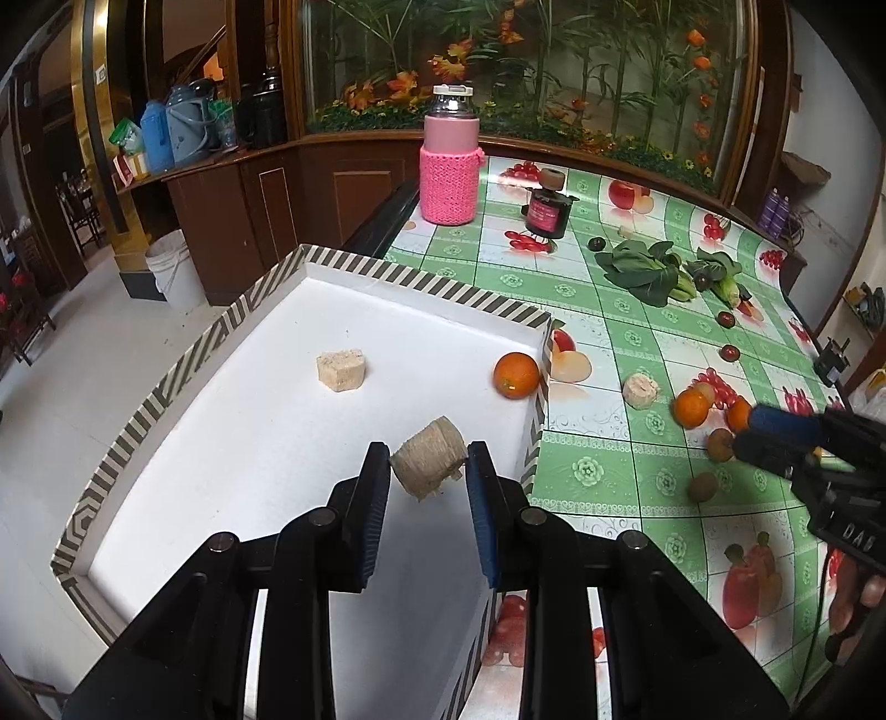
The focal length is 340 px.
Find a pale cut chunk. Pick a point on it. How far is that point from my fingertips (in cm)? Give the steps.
Where the fingertips would meet: pixel (426, 452), depth: about 13.1 cm
Pale cut chunk: pixel (342, 369), depth: about 21.1 cm
Forward = object depth - fingertip depth = 21.1 - 13.1 = 8.0 cm
Right of the fingertips: about -5.3 cm
Down from the fingertips: about -3.1 cm
Straight-line distance = sqrt(forward^2 + right^2 + down^2) = sqrt(8.0^2 + (-5.3)^2 + (-3.1)^2) = 10.1 cm
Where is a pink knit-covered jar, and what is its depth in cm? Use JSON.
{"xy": [450, 161], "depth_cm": 35.0}
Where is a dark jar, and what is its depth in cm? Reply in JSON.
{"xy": [546, 211], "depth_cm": 38.8}
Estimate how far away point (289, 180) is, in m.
1.132
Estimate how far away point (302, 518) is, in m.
0.077
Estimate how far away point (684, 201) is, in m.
0.429
